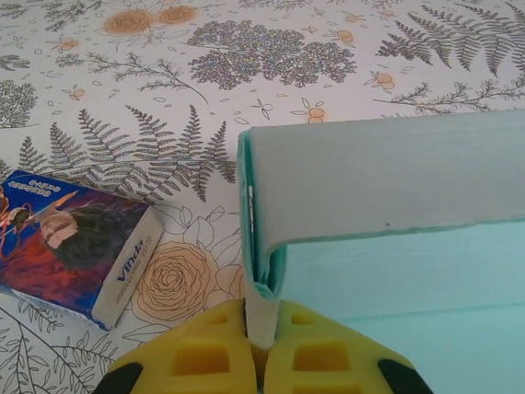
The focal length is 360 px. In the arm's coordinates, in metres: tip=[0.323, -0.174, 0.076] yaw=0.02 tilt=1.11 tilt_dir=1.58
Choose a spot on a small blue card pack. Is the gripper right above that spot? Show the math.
Small blue card pack: at (50, 242)
Spot straight below the gripper: (259, 321)
Offset right in the image: about -0.085 m
Offset up in the image: about 0.043 m
Image right, in the arm's axes = (cos(yaw), sin(yaw)) = (cos(0.02), sin(0.02)) = (1.000, 0.020)
Image up, in the arm's axes = (-sin(yaw), cos(yaw)) = (-0.020, 1.000)
Move = offset right * image right + offset up * image up = -0.085 * (1.000, 0.020) + 0.043 * (-0.020, 1.000) = (-0.086, 0.041) m
Goal = tip + move = (0.323, -0.174) + (-0.086, 0.041) = (0.237, -0.133) m
Distance to move = sqrt((-0.086)^2 + 0.041^2) = 0.095 m
Lined up (within 0.02 m)? 0.095 >= 0.02, so no
